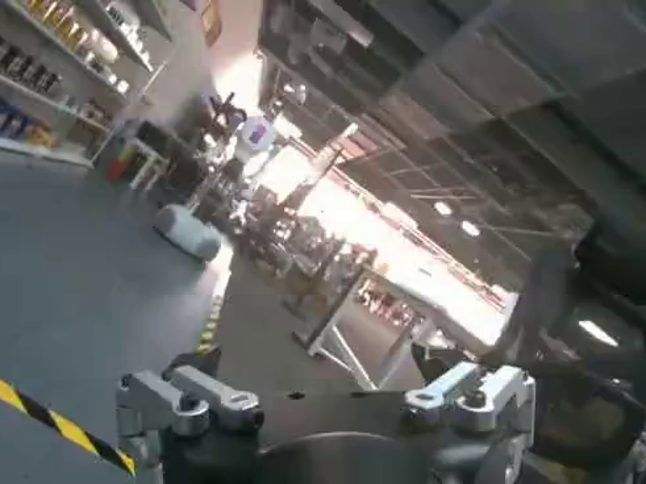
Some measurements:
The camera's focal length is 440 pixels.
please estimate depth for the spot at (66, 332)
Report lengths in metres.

1.299 m

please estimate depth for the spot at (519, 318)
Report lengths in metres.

0.989 m

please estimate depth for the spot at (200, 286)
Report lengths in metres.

2.986 m

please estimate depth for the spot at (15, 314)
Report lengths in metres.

1.196 m

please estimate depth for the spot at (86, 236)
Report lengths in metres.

2.291 m

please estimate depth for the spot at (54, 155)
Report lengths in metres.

3.049 m

